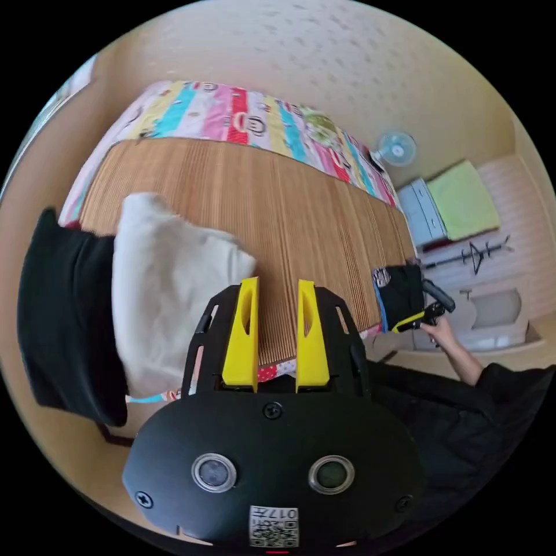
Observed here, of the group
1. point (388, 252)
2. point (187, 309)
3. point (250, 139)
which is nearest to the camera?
point (187, 309)

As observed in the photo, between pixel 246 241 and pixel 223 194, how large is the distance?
0.639 ft

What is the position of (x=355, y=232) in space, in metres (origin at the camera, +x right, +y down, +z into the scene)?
(0.398, -0.273, 0.799)

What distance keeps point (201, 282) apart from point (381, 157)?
1954mm

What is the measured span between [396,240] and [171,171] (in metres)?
1.417

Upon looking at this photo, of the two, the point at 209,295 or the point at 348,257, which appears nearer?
the point at 209,295

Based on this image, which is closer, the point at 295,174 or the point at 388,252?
the point at 295,174

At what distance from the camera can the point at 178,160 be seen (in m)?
0.427

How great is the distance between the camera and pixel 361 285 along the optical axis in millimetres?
745

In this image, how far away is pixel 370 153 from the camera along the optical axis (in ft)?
3.977

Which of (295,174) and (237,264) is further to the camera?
(295,174)

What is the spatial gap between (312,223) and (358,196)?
528 mm

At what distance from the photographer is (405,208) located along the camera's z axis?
187.8 centimetres

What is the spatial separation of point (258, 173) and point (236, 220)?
255mm

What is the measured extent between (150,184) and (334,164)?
1.036m

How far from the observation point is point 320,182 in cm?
74.6

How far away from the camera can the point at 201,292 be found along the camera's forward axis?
0.931 feet

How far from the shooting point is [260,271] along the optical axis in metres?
0.517

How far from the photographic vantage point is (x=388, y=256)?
0.929 m

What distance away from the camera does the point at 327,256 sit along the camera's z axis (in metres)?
0.671

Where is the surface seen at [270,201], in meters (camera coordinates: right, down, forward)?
(-0.041, -0.317, 0.582)

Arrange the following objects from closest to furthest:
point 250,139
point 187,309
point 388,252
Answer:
point 187,309
point 250,139
point 388,252

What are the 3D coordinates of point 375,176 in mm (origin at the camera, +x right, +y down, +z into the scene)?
(845, -960, 1138)
